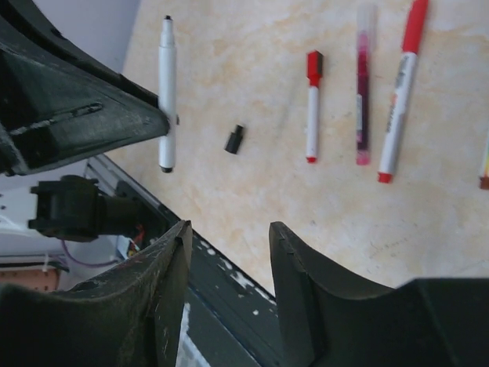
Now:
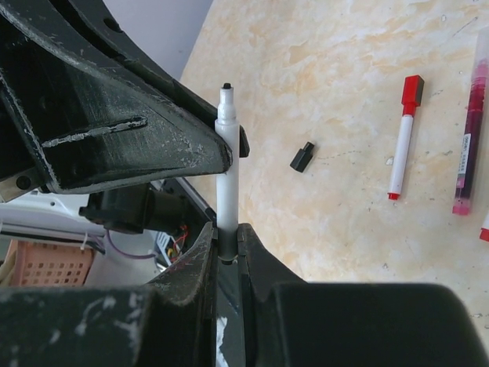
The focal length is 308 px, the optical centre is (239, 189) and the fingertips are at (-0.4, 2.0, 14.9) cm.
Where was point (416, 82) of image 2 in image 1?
[316, 57]
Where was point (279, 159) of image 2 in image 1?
[215, 146]
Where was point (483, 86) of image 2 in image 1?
[364, 53]
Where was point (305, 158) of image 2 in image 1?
[236, 140]
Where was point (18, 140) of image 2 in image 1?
out of view
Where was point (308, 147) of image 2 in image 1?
[238, 130]
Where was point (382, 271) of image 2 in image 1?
[311, 228]
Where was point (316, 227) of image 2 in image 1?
[254, 201]
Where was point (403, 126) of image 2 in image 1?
[311, 97]
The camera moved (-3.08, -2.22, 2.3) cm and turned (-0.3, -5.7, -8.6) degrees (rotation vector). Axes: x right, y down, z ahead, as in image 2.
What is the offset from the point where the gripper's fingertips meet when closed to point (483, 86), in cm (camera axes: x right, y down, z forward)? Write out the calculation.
In image 1: (364, 53)
Lens distortion: small
Without the rotation = (364, 53) rotated by (0.3, 5.7, 8.6) degrees = (422, 68)
Disparity in x = 422 - 483 = -61 px
Pixels from centre = 422 - 239 = 183 px
Depth = (focal length · move right - pixels from centre · move ahead) / disparity = (308 · (-3.08) - 183 · 2.3) / (-61) = (-948.64 - 420.9) / (-61) = -1369.54 / (-61) = 22.5 cm
Right of the camera ≈ 18.0 cm
Down from the camera ≈ -7.6 cm
Offset = (right, down, depth) - fingertips = (18.0, -7.6, 22.5) - (-0.4, 2.0, 14.9) = (18.4, -9.6, 7.6) cm
Between the fingers? no
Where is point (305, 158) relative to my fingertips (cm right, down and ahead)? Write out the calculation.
In image 1: (236, 140)
Lens distortion: small
Without the rotation = (236, 140) rotated by (0.3, 5.7, 8.6) degrees = (274, 141)
Disparity in x = 274 - 305 = -31 px
Pixels from centre = 274 - 239 = 35 px
Depth = (focal length · move right - pixels from centre · move ahead) / disparity = (308 · (-3.08) - 35 · 2.3) / (-31) = (-948.64 - 80.5) / (-31) = -1029.14 / (-31) = 33.2 cm
Right of the camera = (x - centre x) · depth / focal length = (305 - 239) · 33.2 / 308 = 7.1 cm
Down from the camera = (y - centre y) · depth / focal length = (158 - 189) · 33.2 / 308 = -3.3 cm
Offset = (right, down, depth) - fingertips = (7.1, -3.3, 33.2) - (-0.4, 2.0, 14.9) = (7.5, -5.3, 18.3) cm
Between the fingers? no
